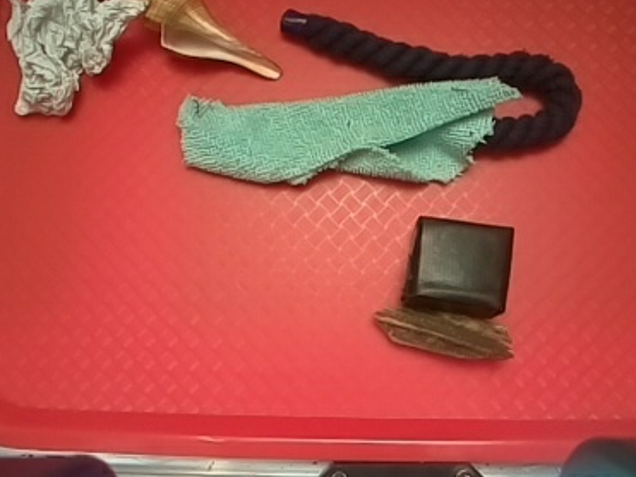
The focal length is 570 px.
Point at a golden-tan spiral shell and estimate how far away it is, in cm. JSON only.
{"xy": [206, 33], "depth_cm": 30.8}
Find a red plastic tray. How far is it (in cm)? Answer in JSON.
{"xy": [314, 368], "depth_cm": 30.3}
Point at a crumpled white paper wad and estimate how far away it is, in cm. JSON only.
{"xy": [60, 30], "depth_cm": 30.7}
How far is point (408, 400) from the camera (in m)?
0.301
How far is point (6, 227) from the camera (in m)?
0.314
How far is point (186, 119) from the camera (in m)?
0.311
